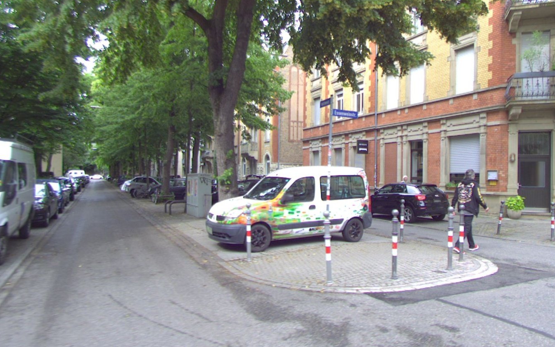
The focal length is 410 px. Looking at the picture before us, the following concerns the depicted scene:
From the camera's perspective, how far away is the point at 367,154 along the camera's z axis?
24443 millimetres

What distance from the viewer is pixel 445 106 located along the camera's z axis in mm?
19158

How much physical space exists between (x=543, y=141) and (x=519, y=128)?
8.13 feet

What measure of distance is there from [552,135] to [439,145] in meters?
4.58

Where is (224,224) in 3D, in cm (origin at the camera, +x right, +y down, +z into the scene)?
(-108, 100, 839)

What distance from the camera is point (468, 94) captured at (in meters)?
18.0

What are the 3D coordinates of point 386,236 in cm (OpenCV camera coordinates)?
(292, 163, 1102)

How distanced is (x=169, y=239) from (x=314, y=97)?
22554 millimetres

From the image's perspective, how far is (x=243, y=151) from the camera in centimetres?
4191

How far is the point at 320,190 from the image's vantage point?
10859 mm

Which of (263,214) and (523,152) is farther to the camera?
(523,152)

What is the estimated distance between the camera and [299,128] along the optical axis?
38.7 m

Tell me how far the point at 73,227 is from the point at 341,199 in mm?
8888

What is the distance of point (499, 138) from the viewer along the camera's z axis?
1658 centimetres

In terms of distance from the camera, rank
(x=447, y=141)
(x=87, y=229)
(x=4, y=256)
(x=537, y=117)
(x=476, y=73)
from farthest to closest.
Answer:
(x=447, y=141), (x=476, y=73), (x=537, y=117), (x=87, y=229), (x=4, y=256)

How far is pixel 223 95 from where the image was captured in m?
11.3

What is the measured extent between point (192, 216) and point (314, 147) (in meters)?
16.4

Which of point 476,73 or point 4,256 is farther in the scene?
point 476,73

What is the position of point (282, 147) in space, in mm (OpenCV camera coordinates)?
(445, -2257, 37978)

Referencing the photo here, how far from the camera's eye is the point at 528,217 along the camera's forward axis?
52.3 feet

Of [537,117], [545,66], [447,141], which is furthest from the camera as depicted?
[447,141]

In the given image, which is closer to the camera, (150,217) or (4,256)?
(4,256)

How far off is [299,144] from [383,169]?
16118mm
